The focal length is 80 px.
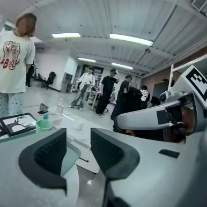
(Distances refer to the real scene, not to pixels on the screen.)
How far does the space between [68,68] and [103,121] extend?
11.897ft

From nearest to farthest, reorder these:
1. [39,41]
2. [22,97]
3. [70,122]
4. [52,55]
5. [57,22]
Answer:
1. [22,97]
2. [70,122]
3. [57,22]
4. [39,41]
5. [52,55]

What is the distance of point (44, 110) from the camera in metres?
0.868

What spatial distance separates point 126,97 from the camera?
1.369m

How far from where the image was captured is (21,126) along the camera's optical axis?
10.45 inches

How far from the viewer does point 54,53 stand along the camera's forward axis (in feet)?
11.980

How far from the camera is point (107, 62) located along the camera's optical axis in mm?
4718

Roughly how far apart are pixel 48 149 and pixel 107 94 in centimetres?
288.7

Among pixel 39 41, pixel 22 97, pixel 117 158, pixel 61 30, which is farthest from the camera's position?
pixel 39 41

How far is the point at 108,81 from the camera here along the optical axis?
278.9 cm

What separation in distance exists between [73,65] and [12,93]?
15.328 ft

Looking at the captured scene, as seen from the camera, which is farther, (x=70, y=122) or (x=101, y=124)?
(x=101, y=124)

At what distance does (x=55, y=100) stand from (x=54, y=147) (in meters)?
3.233

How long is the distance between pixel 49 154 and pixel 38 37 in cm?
499.7

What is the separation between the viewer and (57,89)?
4.096 meters

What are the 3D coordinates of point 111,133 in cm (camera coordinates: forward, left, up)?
(9.1, -1.0, -3.3)

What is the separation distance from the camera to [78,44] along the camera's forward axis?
315.2 cm

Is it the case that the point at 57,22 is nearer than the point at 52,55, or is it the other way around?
the point at 57,22

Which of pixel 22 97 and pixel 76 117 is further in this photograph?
pixel 76 117

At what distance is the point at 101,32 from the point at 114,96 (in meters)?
2.696

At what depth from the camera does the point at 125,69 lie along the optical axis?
5.216m

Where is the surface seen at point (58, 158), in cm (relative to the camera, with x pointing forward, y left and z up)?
(8.0, 4.8, -6.8)

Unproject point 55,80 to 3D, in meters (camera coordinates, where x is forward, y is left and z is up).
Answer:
(3.983, 2.738, 1.323)
